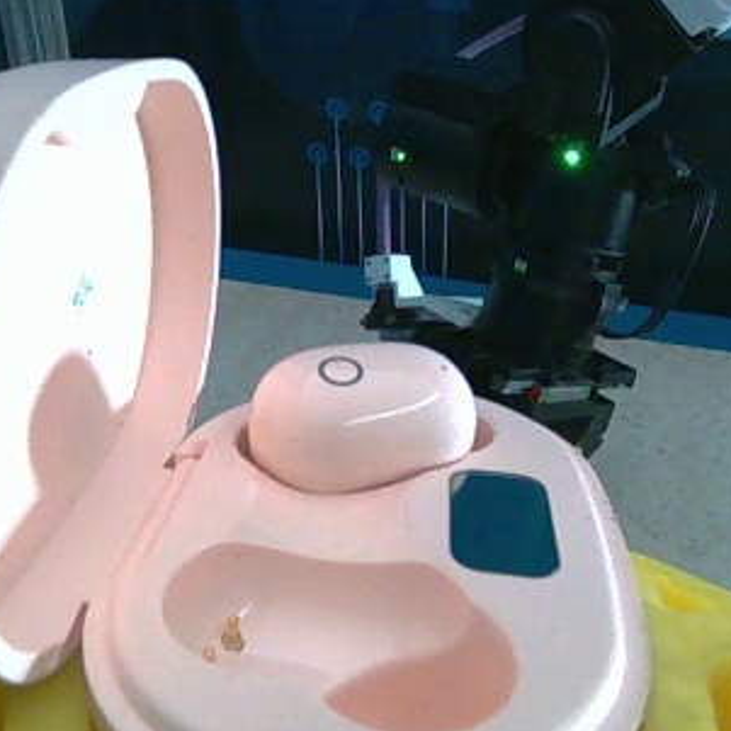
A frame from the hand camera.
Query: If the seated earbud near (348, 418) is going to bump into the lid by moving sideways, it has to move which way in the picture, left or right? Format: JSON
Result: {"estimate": "left"}
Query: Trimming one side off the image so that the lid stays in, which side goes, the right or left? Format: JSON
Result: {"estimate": "right"}
